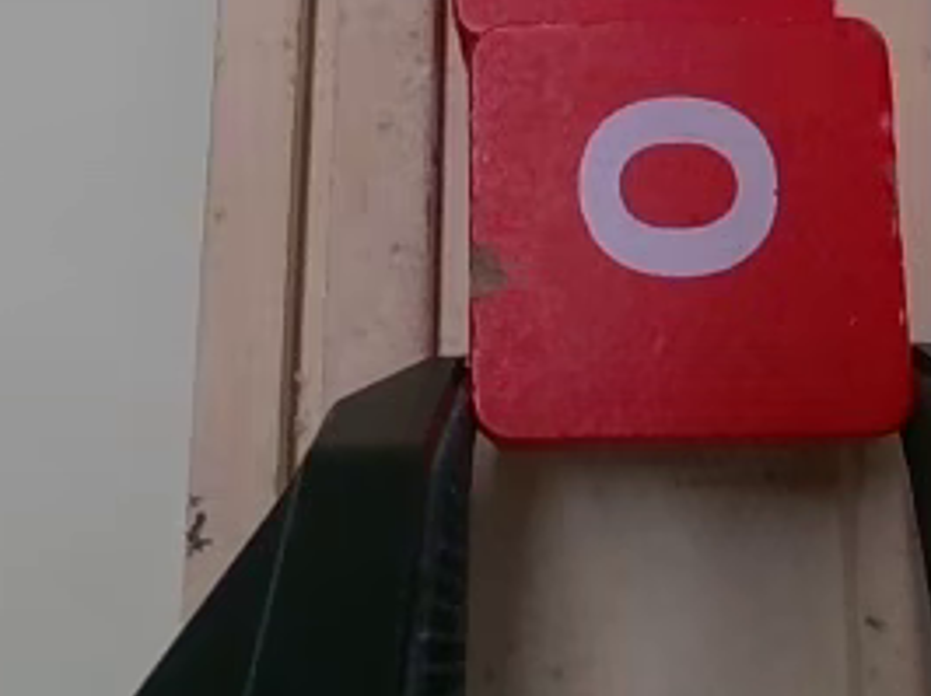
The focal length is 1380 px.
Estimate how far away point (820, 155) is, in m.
0.094
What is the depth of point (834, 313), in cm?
9.1
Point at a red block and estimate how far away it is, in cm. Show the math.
Location: (684, 190)
Edges: (474, 236), (898, 229)
Size in the image = sqrt((898 - 474)^2 + (236 - 229)^2) = 424 px
Real size ≈ 2.8 cm
Depth = focal length * real size / size in the image = 1380 * 2.8 / 424 = 9.1 cm
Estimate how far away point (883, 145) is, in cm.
9.4
